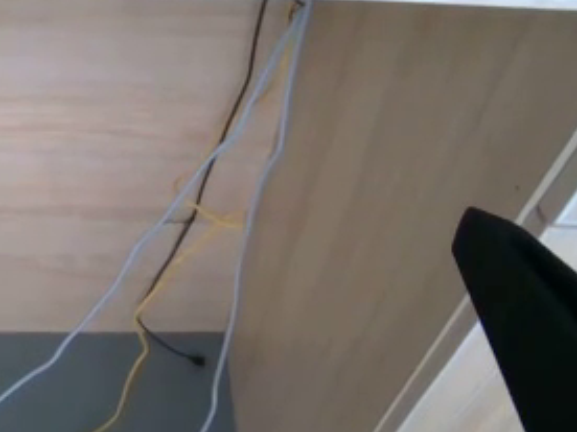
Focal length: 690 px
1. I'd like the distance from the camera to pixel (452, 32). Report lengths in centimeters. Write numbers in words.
Fifty-four centimetres.
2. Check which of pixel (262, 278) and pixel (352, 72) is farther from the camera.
Pixel (262, 278).
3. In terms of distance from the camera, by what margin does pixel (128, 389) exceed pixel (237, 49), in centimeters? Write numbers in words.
Twenty-nine centimetres.
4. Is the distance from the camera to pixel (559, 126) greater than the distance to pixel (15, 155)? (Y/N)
N.
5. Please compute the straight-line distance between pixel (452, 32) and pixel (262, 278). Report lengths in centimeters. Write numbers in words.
Fifty-five centimetres.
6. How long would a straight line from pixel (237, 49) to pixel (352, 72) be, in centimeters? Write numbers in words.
Twenty-one centimetres.
